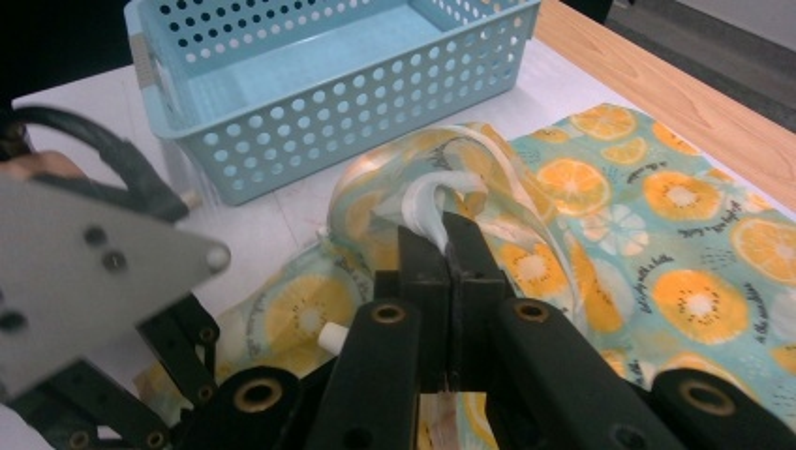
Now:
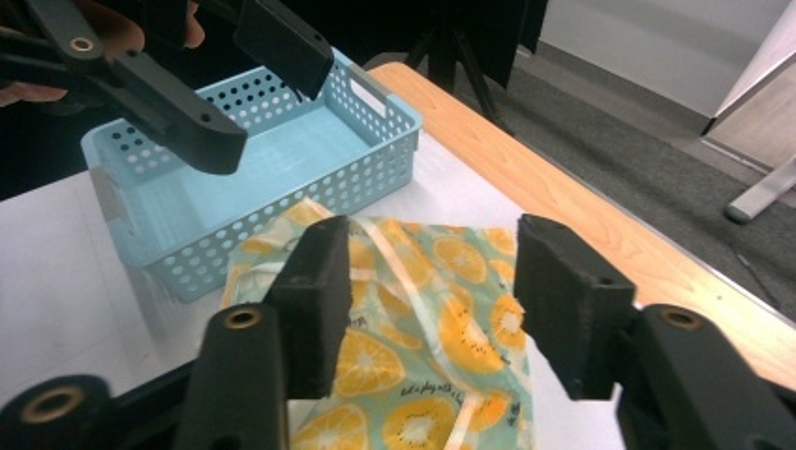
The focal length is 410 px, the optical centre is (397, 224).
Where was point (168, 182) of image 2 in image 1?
[221, 79]
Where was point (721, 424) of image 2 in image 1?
on the gripper
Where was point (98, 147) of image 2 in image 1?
[143, 17]
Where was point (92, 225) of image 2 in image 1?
[136, 118]
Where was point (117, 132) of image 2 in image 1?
[166, 4]
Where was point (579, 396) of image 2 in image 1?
on the gripper
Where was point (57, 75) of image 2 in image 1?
moved
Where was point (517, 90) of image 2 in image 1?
hidden
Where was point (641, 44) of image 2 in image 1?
out of view
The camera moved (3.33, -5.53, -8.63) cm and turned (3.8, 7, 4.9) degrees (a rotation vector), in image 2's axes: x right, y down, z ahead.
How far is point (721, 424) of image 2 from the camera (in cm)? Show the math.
In image 1: it moves with the camera, so can't triangulate
Depth by eye ≈ 4.7 cm
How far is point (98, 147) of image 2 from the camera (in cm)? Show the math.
In image 1: (143, 17)
Lens distortion: small
Corrected for the turn = (143, 17) rotated by (-3.8, -7, -4.9) degrees = (60, 59)
Disparity in y = 59 − 147 = -88 px
Pixels from centre = 59 − 224 = -165 px
Depth = (focal length × move down − pixels from centre × move ahead) ÷ disparity = (410 × (-5.53) − (-165) × (-8.63)) ÷ (-88) = (-2267.3 − 1423.95) ÷ (-88) = -3691.25 ÷ (-88) = 41.9 cm
